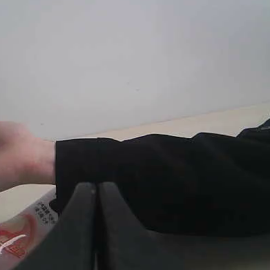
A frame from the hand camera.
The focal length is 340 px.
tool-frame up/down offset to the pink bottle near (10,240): down by 165 mm
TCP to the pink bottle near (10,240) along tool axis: 176 mm
